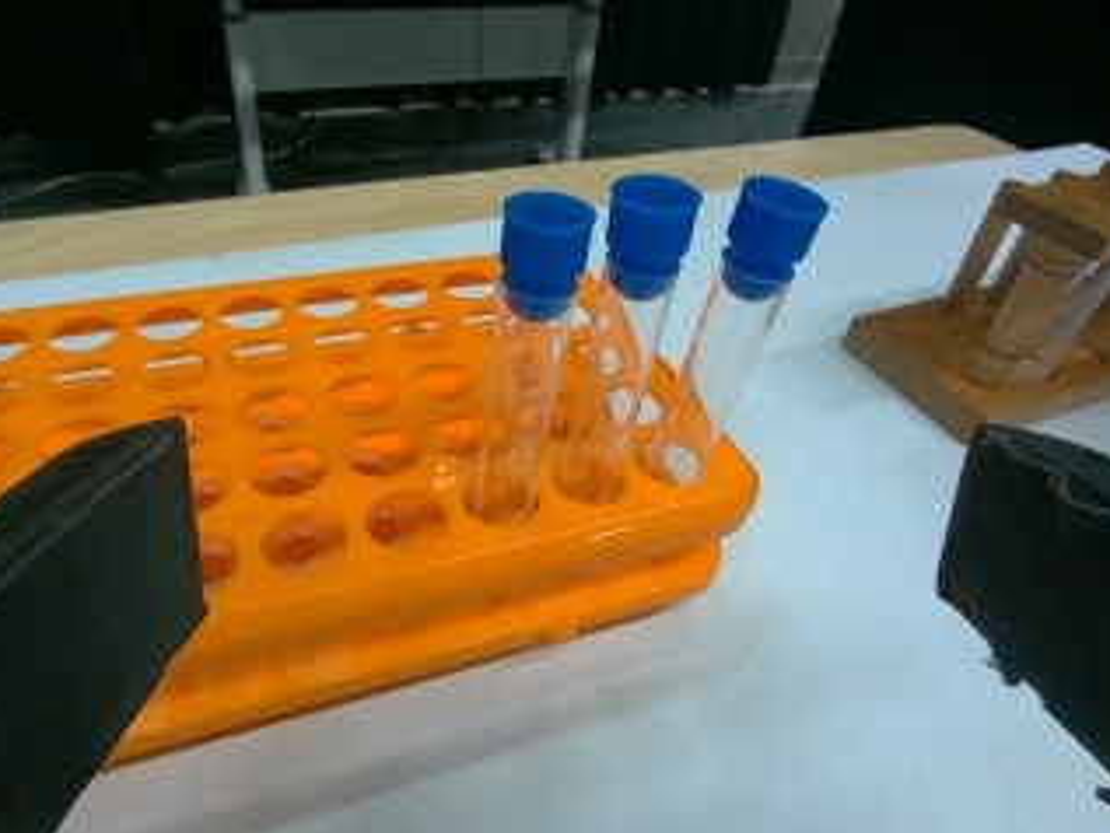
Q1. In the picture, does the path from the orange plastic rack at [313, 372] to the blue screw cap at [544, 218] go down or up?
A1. up

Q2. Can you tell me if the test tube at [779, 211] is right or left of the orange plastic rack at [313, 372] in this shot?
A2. right

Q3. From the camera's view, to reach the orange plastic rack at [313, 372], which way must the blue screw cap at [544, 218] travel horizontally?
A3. left

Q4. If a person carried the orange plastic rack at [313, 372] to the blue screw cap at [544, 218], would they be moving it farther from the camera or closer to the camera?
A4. closer

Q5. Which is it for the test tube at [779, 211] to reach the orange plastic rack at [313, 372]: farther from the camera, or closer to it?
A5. farther

